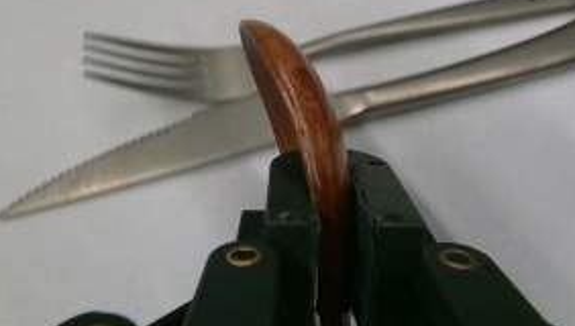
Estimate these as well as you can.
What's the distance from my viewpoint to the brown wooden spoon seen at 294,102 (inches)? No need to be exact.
3 in

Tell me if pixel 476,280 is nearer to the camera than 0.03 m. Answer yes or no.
No

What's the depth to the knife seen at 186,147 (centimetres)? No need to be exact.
15 cm

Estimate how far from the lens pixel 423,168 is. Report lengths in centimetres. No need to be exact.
14 cm

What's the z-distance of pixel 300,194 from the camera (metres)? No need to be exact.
0.08 m

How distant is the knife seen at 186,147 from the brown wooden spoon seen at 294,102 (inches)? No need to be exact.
3 in

